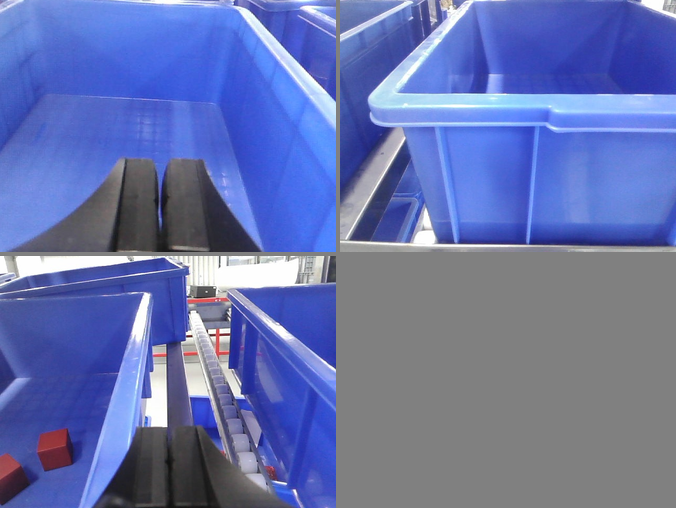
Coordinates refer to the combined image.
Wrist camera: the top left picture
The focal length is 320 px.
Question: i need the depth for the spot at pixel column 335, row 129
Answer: Roughly 204 millimeters from the viewpoint.

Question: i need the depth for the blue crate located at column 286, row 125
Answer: Roughly 272 millimeters from the viewpoint.

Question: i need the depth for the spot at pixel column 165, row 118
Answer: Roughly 477 millimeters from the viewpoint.

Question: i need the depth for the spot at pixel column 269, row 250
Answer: Roughly 294 millimeters from the viewpoint.

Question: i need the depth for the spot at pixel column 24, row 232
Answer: Roughly 297 millimeters from the viewpoint.

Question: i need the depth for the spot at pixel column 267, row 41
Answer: Roughly 334 millimeters from the viewpoint.

